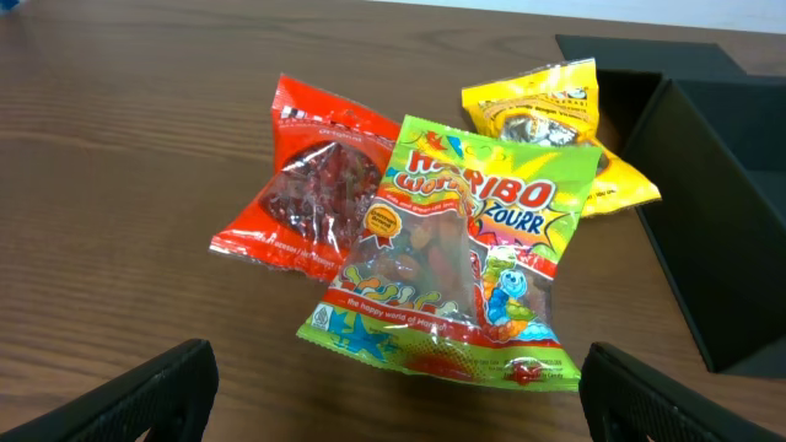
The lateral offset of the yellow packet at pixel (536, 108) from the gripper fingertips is 4.5in to the right.
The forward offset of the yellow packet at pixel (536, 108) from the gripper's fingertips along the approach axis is 10.1in.
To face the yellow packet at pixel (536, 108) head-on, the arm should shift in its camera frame up.
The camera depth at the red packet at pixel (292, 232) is 9.1in.
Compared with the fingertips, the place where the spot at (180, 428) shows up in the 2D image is lower.
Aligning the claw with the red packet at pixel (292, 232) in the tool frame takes 2.3in to the left and 1.4in down.
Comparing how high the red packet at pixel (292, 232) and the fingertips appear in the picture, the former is higher.
